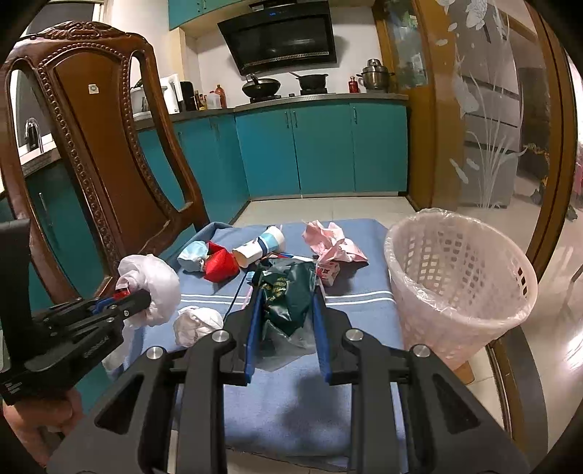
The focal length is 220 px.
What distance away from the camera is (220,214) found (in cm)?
134.9

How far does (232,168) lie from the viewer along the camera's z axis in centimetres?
151.2

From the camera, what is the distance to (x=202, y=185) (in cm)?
115.1

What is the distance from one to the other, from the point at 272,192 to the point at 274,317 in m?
1.720

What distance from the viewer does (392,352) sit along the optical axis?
6.9 centimetres

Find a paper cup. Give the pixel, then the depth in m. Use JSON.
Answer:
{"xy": [258, 248], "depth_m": 0.365}

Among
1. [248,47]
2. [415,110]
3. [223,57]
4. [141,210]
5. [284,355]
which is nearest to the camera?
[284,355]

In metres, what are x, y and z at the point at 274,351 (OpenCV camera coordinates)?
(-0.007, 0.061, 0.108)

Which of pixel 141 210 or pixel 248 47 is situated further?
pixel 248 47

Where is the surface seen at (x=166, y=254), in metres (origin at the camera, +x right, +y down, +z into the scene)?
(-0.262, 0.039, 0.430)

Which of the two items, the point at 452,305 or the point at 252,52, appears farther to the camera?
the point at 252,52

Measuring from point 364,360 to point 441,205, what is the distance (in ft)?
4.133

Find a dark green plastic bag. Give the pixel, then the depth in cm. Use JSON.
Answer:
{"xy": [287, 295], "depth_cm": 11.0}

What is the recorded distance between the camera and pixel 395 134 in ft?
4.463

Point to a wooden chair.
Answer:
(91, 146)

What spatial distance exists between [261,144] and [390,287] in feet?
5.012

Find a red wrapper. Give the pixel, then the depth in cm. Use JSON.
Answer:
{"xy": [218, 265], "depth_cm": 36.3}

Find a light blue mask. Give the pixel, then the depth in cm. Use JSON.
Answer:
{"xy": [191, 255], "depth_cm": 39.2}

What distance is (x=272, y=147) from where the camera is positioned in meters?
1.574

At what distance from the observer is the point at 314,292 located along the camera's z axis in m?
0.114

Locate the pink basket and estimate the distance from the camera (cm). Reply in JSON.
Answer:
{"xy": [459, 276], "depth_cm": 37.7}

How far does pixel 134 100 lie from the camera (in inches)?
26.27

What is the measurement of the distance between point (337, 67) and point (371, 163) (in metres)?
0.969
